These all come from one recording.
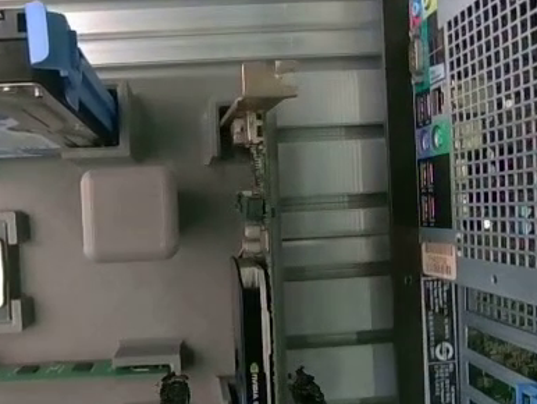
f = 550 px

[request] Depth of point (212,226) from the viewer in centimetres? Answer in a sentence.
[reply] From the look of it, point (212,226) is 30.8cm from the camera.
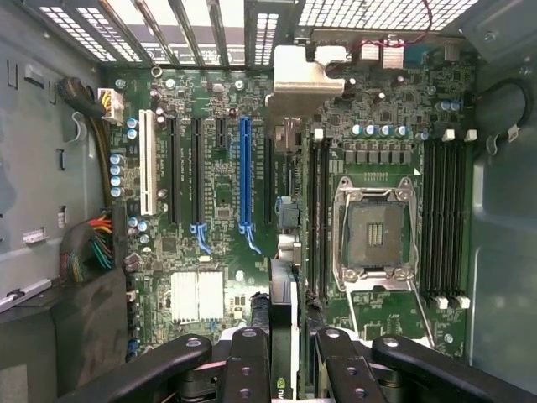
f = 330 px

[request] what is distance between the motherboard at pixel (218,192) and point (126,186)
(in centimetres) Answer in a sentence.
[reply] Between the motherboard at pixel (218,192) and point (126,186), the distance is 7.8cm.
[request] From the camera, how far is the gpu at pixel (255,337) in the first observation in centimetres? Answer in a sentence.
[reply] The gpu at pixel (255,337) in the first observation lies at roughly 23.2cm from the camera.
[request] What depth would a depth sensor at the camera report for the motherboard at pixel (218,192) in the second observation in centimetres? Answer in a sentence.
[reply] The distance between the lens and the motherboard at pixel (218,192) in the second observation is 28.6cm.
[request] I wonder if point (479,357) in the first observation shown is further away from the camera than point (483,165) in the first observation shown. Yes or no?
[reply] yes
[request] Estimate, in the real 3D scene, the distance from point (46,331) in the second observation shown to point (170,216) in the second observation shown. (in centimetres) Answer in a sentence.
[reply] As the crow flies, point (46,331) in the second observation shown to point (170,216) in the second observation shown is 12.9cm.
